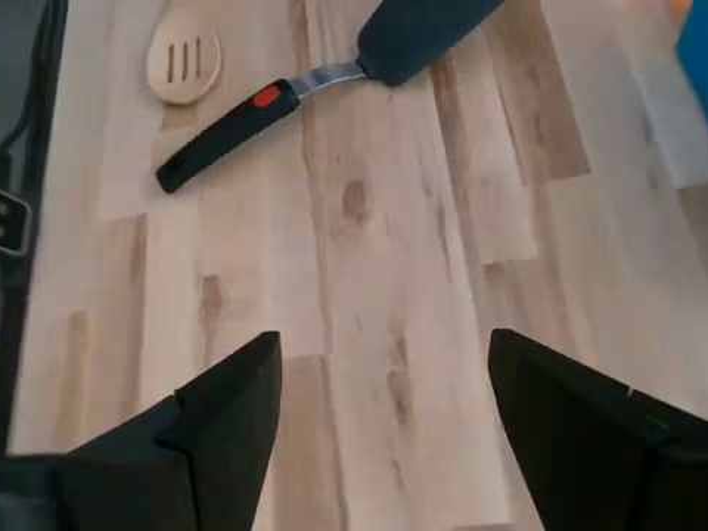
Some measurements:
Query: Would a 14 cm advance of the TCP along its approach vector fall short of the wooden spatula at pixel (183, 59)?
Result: Yep.
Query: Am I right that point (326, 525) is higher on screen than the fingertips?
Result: Nope.
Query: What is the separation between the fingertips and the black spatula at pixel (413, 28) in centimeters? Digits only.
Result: 29.7
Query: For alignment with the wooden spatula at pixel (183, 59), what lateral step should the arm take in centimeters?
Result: left by 15.3
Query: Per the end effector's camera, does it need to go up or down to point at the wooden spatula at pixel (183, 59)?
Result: up
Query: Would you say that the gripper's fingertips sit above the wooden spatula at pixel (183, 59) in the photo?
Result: Nope.
